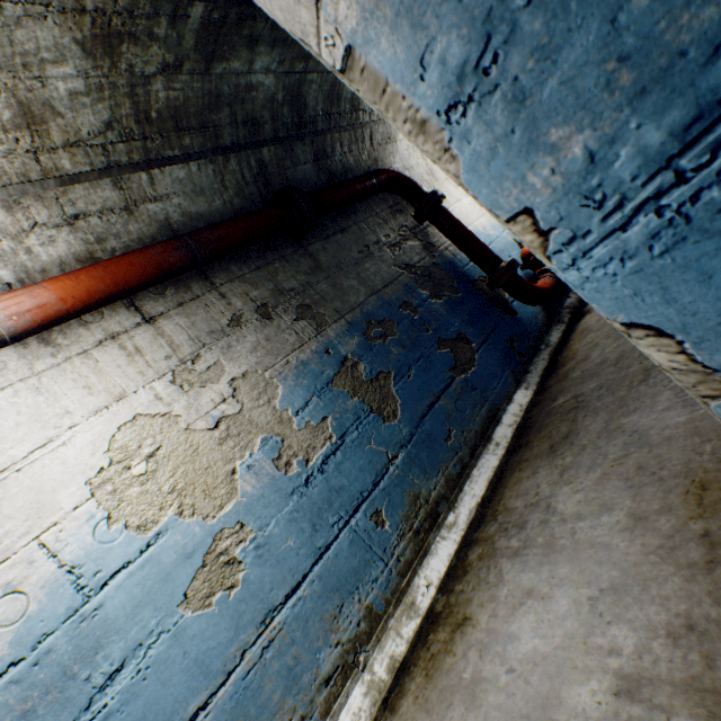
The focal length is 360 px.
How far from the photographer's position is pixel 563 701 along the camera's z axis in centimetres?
106

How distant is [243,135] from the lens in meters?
2.62

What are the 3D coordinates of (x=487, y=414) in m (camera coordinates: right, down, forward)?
(1.02, 0.43, 2.91)

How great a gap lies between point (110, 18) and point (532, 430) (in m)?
3.30

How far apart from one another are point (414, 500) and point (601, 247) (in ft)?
6.50

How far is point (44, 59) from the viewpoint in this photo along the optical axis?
5.18 ft

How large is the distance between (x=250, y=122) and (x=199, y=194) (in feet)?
2.21

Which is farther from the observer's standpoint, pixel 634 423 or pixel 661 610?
pixel 634 423

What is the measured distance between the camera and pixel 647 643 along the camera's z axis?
1.00 meters

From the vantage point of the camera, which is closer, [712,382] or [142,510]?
[712,382]

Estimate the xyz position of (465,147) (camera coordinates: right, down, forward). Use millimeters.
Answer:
(189, -383, 647)

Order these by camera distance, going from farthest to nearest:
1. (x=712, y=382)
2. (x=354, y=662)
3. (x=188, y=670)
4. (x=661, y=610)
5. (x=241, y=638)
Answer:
(x=354, y=662) → (x=241, y=638) → (x=188, y=670) → (x=661, y=610) → (x=712, y=382)

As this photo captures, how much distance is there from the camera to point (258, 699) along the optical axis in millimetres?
1523

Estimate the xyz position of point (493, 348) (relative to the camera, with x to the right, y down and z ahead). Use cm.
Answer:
(125, -11, 337)

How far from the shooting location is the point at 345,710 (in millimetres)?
1599

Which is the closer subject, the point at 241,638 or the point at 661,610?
the point at 661,610

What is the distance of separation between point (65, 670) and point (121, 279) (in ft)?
5.57

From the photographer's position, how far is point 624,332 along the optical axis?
71 centimetres

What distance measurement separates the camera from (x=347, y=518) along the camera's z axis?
2.04 meters

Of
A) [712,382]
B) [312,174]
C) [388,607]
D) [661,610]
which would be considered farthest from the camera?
[312,174]

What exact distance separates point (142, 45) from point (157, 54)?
0.09 metres

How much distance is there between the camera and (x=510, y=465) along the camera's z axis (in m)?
2.47

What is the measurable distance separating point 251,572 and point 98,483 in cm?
83
